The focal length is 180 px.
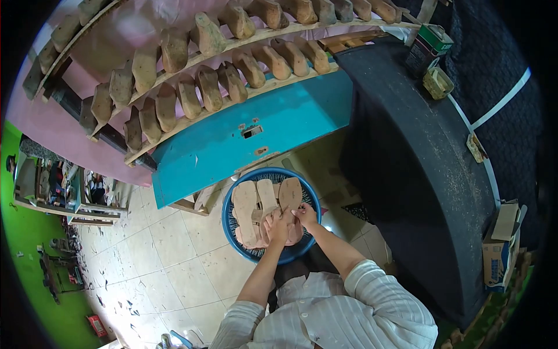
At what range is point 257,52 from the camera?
0.536m

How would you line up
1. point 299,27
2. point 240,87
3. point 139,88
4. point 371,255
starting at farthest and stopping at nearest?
point 371,255 > point 240,87 > point 299,27 > point 139,88

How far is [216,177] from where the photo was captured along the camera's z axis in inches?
28.57

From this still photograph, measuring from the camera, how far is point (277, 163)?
4.355ft

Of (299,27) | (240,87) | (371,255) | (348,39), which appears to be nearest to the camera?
(299,27)

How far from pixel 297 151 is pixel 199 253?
110.6cm

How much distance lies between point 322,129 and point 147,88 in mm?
671

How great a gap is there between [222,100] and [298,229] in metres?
0.517

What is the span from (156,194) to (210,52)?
2.251 feet

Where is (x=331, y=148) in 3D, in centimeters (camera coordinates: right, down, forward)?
(45.0, -20.7, 135.2)

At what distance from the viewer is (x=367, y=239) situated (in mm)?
1141

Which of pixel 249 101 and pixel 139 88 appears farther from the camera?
pixel 249 101

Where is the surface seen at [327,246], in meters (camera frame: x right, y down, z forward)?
(0.147, 0.194, 0.449)

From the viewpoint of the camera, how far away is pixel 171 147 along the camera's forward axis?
2.496 ft

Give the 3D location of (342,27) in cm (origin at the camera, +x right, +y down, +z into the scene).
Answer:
(42.7, -91.8, 77.2)

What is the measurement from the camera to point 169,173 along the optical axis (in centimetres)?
73.0

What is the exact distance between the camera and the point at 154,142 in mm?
480

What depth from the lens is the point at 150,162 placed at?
2.314 feet

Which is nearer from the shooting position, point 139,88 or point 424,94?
point 139,88

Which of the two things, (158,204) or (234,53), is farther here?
(158,204)

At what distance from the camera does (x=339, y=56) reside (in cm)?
51.2

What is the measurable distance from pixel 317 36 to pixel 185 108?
906 millimetres

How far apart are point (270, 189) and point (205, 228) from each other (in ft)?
2.783
